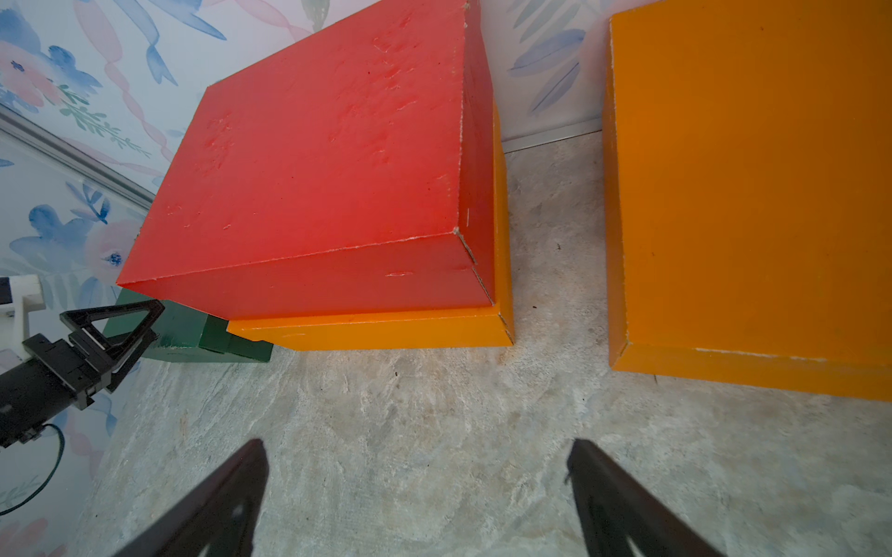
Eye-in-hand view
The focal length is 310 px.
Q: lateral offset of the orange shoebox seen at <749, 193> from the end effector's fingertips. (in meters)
Close to 0.23m to the right.
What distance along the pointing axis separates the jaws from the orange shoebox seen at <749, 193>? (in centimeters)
17cm ahead.
